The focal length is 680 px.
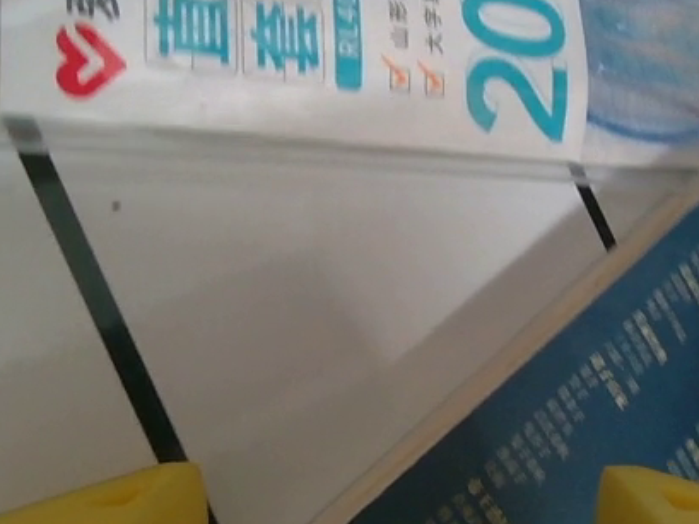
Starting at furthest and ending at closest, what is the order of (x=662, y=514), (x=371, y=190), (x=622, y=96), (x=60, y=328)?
1. (x=622, y=96)
2. (x=371, y=190)
3. (x=60, y=328)
4. (x=662, y=514)

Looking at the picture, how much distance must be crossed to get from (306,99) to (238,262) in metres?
0.031

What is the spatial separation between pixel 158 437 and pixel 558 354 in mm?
65

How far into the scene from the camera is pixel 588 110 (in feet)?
0.489

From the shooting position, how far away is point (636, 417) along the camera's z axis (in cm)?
11.8

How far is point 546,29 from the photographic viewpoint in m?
0.139

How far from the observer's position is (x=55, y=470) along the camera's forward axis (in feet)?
0.307

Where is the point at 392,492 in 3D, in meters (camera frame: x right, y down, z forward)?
(0.006, 0.034, 0.099)

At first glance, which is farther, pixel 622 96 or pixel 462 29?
pixel 622 96

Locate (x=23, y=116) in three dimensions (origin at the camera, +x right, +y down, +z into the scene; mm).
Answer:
(-48, -21, 101)

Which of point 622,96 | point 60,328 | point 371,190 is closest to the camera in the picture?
point 60,328

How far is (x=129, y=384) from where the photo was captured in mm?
100

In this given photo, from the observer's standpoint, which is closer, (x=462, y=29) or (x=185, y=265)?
(x=185, y=265)

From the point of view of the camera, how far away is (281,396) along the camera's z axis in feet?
0.355

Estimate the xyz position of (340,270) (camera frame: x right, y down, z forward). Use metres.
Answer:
(-0.001, 0.001, 0.117)

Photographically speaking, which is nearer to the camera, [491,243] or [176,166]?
[176,166]

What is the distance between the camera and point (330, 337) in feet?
0.373

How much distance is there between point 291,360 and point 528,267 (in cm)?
5.3

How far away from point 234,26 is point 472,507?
0.087m

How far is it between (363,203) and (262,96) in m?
0.025

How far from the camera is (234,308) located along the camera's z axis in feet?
0.355

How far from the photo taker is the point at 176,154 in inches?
4.30

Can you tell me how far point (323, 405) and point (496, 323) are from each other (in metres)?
0.038
